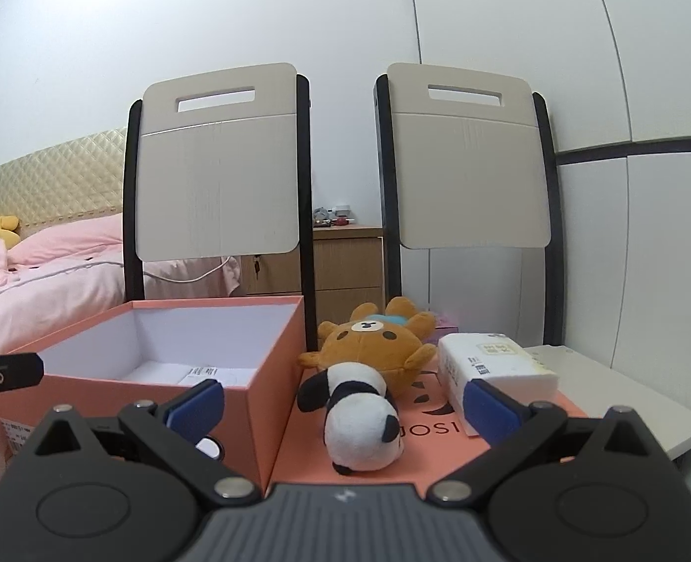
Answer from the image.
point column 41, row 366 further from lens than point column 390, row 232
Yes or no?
no

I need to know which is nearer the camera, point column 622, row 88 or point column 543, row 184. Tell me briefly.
Point column 622, row 88 is closer.

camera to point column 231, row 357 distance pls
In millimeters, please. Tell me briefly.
Estimated at 561 millimetres.

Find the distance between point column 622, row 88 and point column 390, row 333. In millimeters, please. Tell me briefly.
I'd say 531 millimetres.

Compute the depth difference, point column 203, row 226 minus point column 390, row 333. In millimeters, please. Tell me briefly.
Point column 203, row 226 sits 203 millimetres further back.

